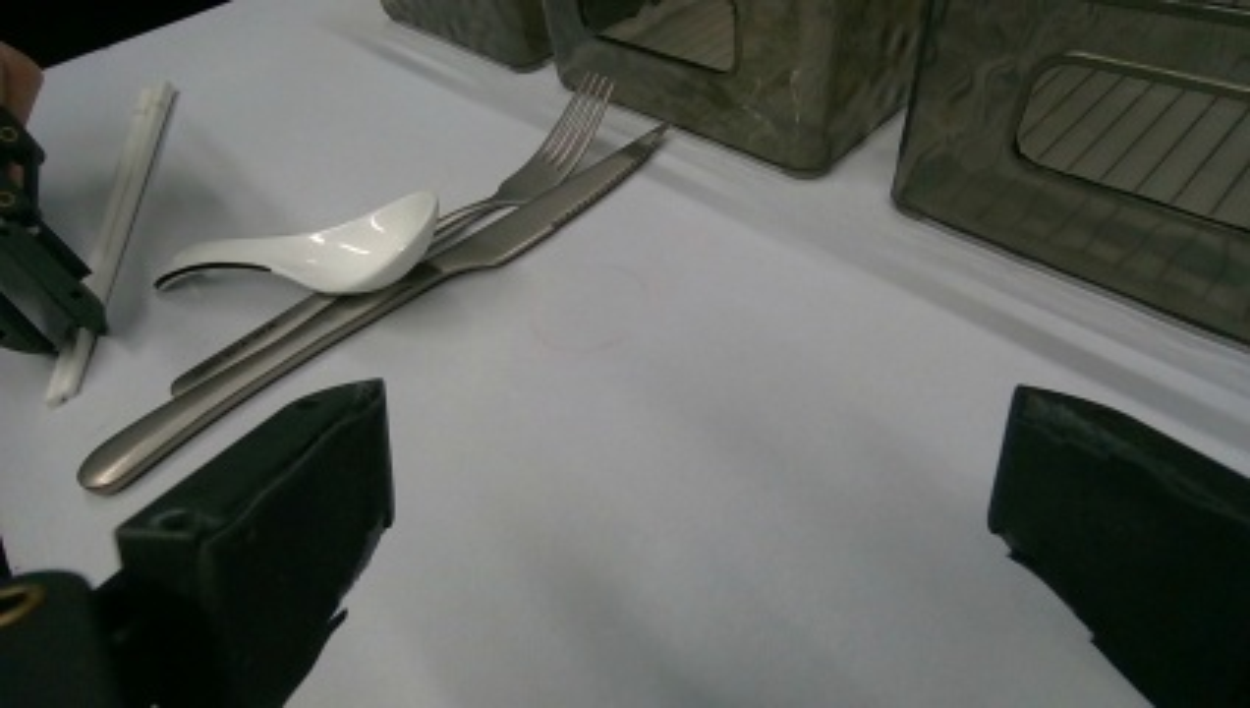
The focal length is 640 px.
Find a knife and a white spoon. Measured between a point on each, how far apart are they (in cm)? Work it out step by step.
Knife: pixel (137, 449), depth ≈ 19.1 cm
White spoon: pixel (352, 258), depth ≈ 21.2 cm
Difference in the image plane ≈ 8.2 cm
Depth difference = 21.2 - 19.1 = 2.1 cm
Straight-line distance = sqrt(difference in the image plane^2 + depth difference^2) = sqrt(8.2^2 + 2.1^2) = 8.5 cm
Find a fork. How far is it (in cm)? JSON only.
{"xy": [552, 160], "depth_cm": 26.4}
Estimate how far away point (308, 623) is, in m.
0.070
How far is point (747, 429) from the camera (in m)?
0.171
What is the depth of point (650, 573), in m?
0.149
